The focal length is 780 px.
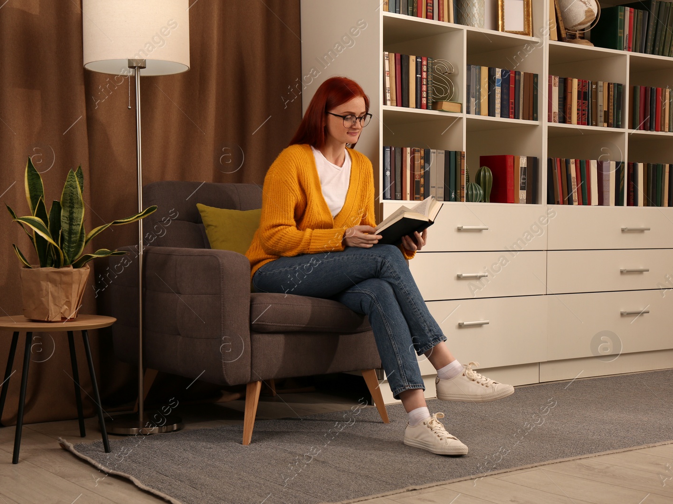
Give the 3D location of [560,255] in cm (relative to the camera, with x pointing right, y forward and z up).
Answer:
(89, 313, -2)

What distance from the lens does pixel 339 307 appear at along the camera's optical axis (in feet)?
7.31

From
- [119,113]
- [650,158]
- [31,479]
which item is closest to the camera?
[31,479]

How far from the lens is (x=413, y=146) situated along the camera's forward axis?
3.12 m

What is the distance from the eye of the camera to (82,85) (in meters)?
2.54

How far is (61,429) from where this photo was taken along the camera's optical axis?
92.4 inches

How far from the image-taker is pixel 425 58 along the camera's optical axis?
2.88 metres

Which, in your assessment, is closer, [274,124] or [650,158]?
[274,124]

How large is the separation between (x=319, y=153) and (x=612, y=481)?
1255mm

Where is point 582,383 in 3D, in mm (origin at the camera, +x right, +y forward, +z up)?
(981, 3127, -524)

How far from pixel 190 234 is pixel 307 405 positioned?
72 cm

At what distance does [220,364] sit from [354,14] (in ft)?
4.77

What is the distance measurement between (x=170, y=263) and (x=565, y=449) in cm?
119

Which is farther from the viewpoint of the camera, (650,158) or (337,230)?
(650,158)

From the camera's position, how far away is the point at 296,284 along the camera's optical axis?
7.36 ft

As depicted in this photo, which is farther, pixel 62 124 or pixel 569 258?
pixel 569 258

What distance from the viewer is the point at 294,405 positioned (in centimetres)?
273

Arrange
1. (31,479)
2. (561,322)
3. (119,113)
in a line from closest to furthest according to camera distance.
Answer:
1. (31,479)
2. (119,113)
3. (561,322)

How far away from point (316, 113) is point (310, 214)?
32 centimetres

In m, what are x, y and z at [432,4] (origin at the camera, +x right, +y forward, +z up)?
(0.36, 2.92, 0.93)

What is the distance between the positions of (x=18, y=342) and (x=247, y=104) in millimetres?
1201

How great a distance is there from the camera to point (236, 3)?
9.67 ft

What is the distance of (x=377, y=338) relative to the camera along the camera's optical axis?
6.95 feet
